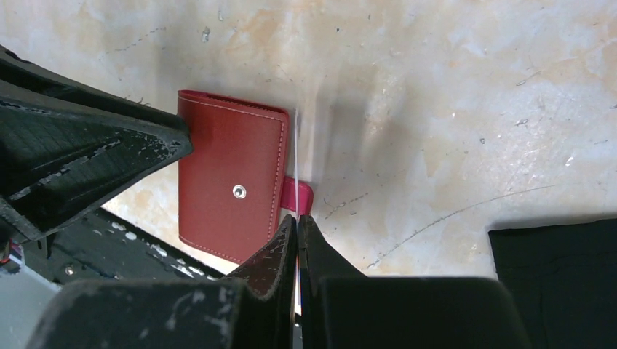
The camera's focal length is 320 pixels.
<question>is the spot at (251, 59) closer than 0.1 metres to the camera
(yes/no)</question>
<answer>No.</answer>
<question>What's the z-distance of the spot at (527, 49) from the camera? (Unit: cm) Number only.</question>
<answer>13.3</answer>
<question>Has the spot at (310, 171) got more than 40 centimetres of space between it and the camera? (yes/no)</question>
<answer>No.</answer>
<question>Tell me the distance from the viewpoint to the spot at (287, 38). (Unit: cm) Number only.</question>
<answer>17.1</answer>
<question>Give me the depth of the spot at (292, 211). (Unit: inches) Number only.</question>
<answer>7.7</answer>
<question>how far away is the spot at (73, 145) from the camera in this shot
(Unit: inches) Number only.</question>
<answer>5.5</answer>
